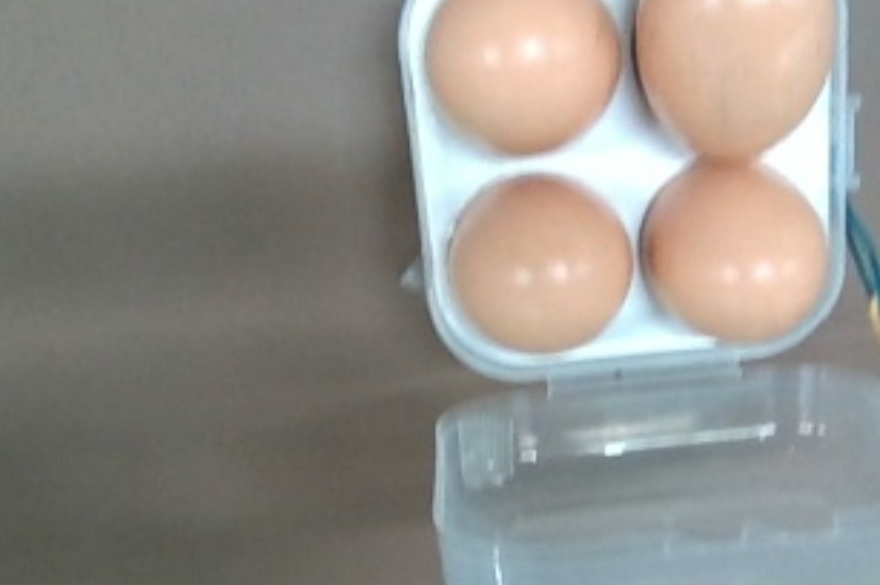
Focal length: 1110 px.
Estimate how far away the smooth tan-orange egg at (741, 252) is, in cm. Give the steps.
Actual size ≈ 4.2 cm
Opposite edges: (642, 247), (828, 258)
Apparent size = √((828 − 642)² + (258 − 247)²) = 186 px
Distance = focal length × actual size ÷ apparent size = 1110 × 4.2 ÷ 186 = 25.1 cm
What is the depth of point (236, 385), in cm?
29.9
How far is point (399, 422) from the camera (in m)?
0.31
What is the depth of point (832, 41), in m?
0.23
